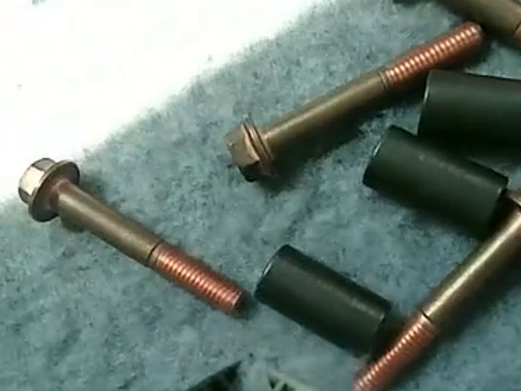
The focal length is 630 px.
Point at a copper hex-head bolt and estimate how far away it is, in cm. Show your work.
Pixel: (50, 189)
Edge pixels: (23, 176), (211, 268)
Apparent span = sqrt((211 - 23)^2 + (268 - 176)^2) = 209 px
Actual span: about 6.2 cm
Distance = focal length * actual span / apparent span = 630 * 6.2 / 209 = 18.7 cm
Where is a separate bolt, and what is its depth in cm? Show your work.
Pixel: (254, 147)
Edge pixels: (233, 160), (476, 52)
Apparent span = sqrt((476 - 233)^2 + (160 - 52)^2) = 266 px
Actual span: about 7.1 cm
Distance = focal length * actual span / apparent span = 630 * 7.1 / 266 = 16.8 cm
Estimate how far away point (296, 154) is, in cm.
18.3
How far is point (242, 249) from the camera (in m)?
0.19
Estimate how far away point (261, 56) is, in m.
0.19
